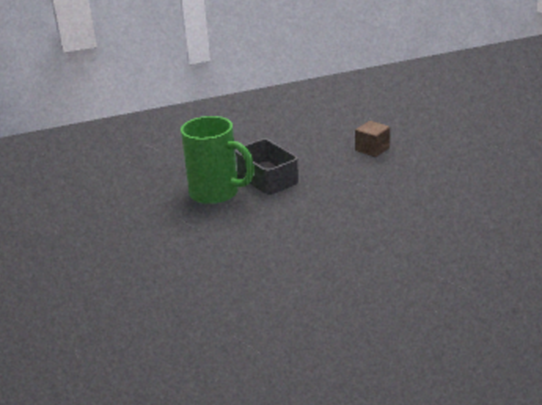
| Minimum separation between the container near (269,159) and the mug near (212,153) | 0.6 inches |
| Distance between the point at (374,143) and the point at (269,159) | 6.3 inches |
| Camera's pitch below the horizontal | 32° |
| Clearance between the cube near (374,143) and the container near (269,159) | 4.7 inches |
